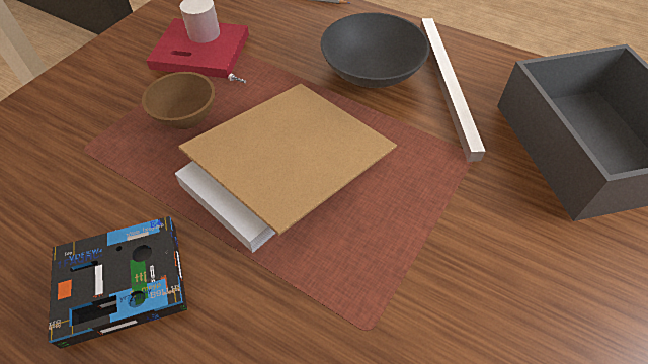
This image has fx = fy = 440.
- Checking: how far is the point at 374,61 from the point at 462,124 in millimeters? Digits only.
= 166
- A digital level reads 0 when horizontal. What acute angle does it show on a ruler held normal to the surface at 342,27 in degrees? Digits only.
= 26
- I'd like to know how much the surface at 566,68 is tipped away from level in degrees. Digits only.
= 90
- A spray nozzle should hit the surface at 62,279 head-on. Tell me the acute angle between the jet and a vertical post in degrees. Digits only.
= 0
